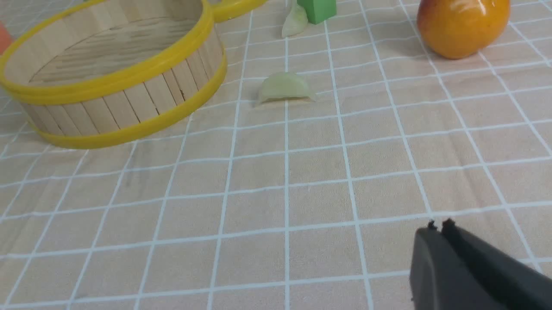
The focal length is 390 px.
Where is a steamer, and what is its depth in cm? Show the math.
Pixel: (112, 77)
Endpoints: (16, 99), (219, 37)
Apparent span = √((219 − 16)² + (99 − 37)²) = 212 px
Real span ≈ 20.4 cm
Depth = focal length × real span ÷ apparent span = 390 × 20.4 ÷ 212 = 37.5 cm
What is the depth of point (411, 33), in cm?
44.2
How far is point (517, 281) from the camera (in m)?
0.083
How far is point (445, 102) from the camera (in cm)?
34.6
